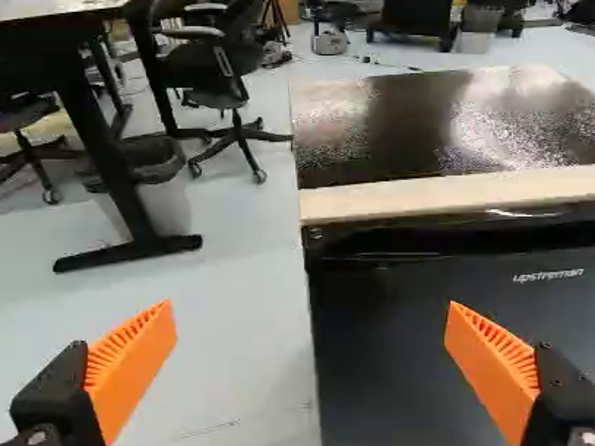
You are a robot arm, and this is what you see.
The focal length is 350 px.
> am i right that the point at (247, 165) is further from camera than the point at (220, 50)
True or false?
True
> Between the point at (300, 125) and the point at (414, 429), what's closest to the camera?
point at (300, 125)
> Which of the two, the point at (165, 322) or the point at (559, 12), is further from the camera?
point at (559, 12)
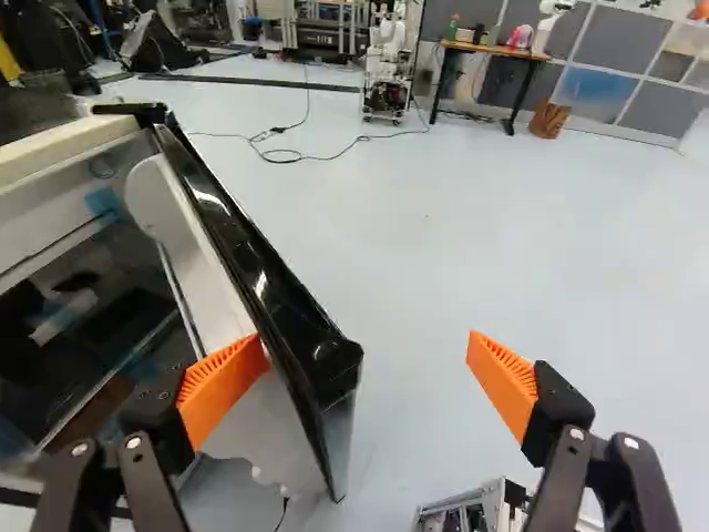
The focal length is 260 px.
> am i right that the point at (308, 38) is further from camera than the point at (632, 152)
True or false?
True
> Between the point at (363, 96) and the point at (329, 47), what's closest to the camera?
point at (363, 96)
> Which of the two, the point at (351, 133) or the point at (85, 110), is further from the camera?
point at (351, 133)
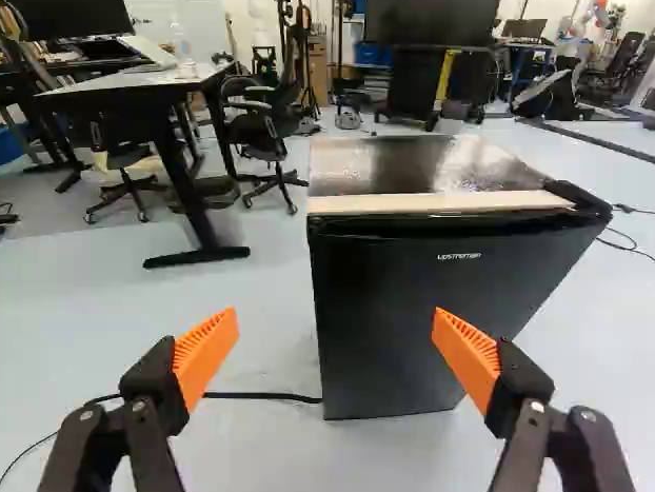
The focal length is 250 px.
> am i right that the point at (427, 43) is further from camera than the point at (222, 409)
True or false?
True
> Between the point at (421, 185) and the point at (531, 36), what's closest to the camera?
point at (421, 185)
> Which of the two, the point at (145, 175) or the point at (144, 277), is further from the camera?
point at (145, 175)
